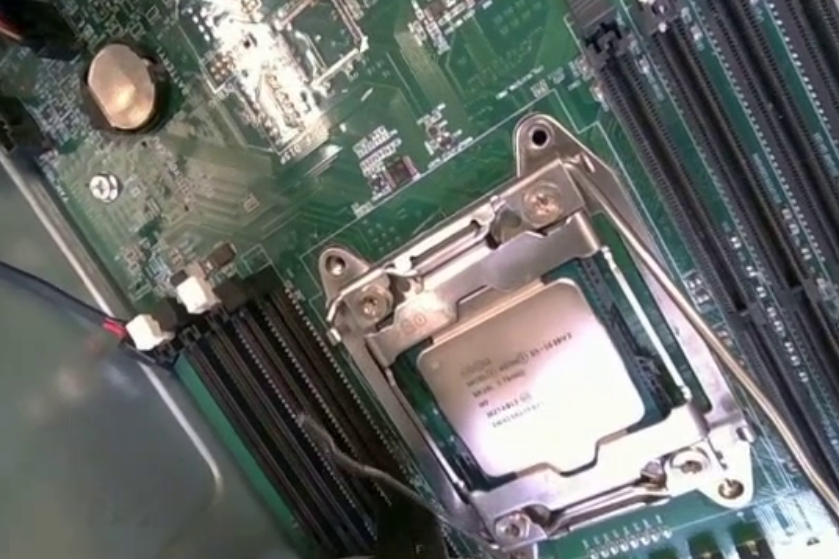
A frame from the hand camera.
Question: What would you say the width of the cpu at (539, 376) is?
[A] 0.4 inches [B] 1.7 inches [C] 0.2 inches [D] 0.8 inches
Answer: B

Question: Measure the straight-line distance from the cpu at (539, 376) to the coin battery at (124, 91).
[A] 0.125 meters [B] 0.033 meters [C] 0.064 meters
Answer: A

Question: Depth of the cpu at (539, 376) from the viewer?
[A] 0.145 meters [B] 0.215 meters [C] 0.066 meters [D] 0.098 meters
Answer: A

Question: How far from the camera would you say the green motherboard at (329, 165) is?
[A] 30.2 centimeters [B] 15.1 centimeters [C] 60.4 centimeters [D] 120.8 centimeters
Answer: B

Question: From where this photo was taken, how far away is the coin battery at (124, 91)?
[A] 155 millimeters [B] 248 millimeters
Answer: A

